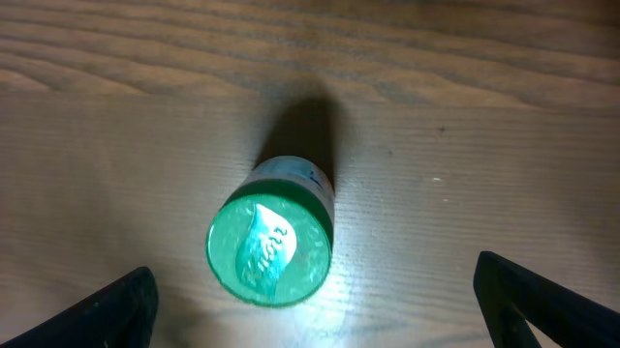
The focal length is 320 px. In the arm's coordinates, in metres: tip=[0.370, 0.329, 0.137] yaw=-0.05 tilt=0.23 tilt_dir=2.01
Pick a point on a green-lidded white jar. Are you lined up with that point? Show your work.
Green-lidded white jar: at (269, 238)
Spot straight below the gripper: (322, 208)
Gap right in the picture ≈ -0.025 m
Gap up in the picture ≈ -0.012 m
Picture right, in the arm's axes = (cos(yaw), sin(yaw)) = (cos(-0.05), sin(-0.05)) = (0.999, -0.050)
Picture up, in the arm's axes = (-sin(yaw), cos(yaw)) = (0.050, 0.999)
Move = gap right × picture right + gap up × picture up = -0.025 × (0.999, -0.050) + (-0.012) × (0.050, 0.999) = (-0.026, -0.011) m
Target = tip + move = (0.370, 0.329) + (-0.026, -0.011) = (0.344, 0.318) m
Distance to move = √((-0.026)² + (-0.011)²) = 0.028 m
Lined up (within 0.02 m)? 0.028 ≥ 0.02, so no
